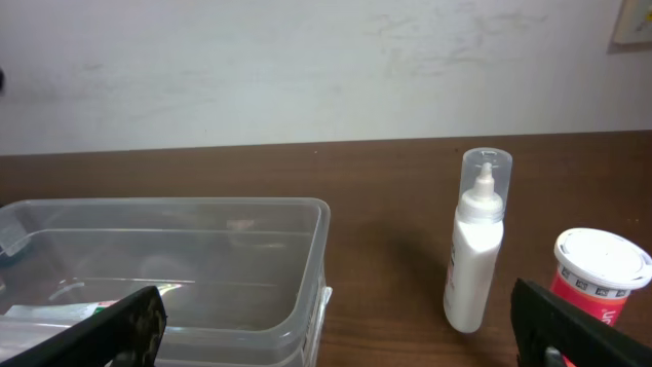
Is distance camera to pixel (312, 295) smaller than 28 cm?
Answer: yes
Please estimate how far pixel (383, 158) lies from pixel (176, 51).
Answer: 41.0 cm
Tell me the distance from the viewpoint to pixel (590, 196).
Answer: 41.3 cm
